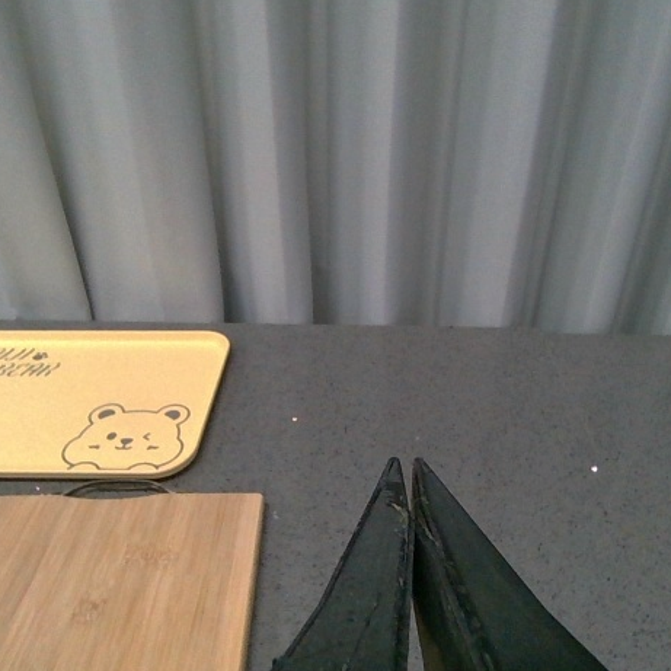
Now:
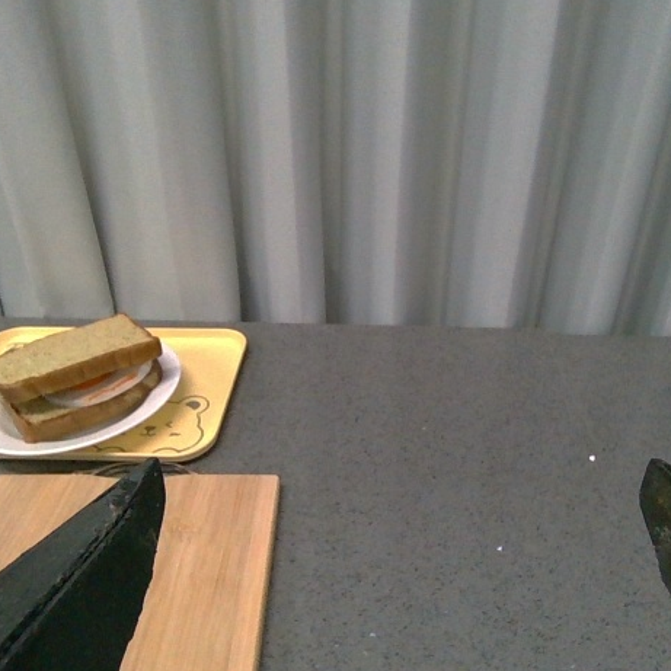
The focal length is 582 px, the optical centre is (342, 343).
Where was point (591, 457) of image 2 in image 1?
[594, 468]
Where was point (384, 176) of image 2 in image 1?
[374, 170]
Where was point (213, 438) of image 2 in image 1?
[193, 452]
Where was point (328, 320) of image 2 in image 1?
[315, 320]
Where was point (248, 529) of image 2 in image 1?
[229, 554]
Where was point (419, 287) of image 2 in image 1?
[411, 285]
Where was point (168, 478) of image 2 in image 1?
[143, 498]
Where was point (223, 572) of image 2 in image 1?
[201, 605]
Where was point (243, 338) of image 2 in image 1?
[226, 341]
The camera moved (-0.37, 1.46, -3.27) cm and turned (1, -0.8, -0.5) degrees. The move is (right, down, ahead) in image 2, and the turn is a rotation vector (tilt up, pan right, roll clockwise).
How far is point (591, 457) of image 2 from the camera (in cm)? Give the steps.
In image 1: (594, 468)
Lens distortion: small
Corrected for the turn = (594, 468) rotated by (-1, 0.8, 0.5) degrees = (604, 482)
Disparity in y = 482 − 457 = 25 px
Pixels from centre = 482 − 343 = 139 px
Depth = (focal length × move down − pixels from centre × move ahead) / disparity = (582 × 1.46 − 139 × (-3.27)) / 25 = (849.72 − (-454.53)) / 25 = 1304.25 / 25 = 52.2 cm
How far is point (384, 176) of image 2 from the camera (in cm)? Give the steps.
In image 1: (374, 170)
Lens distortion: small
Corrected for the turn = (374, 170) rotated by (-1, 0.8, 0.5) degrees = (383, 181)
Disparity in y = 181 − 176 = 5 px, too small to triangulate
Depth by eye ≈ 66.5 cm
